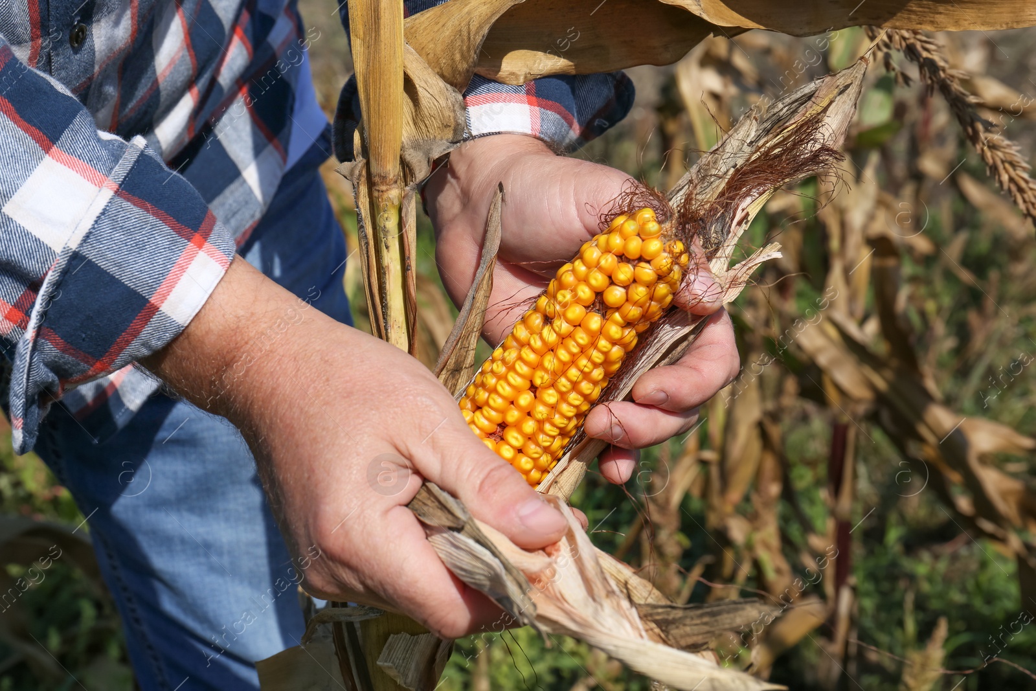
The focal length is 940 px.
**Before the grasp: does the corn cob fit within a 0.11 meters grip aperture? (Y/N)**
Y.

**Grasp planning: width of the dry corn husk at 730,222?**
0.055 meters

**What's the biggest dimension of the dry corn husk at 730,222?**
I make the dry corn husk at 730,222 about 0.238 meters.

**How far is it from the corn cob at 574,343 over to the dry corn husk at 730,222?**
approx 0.098 meters

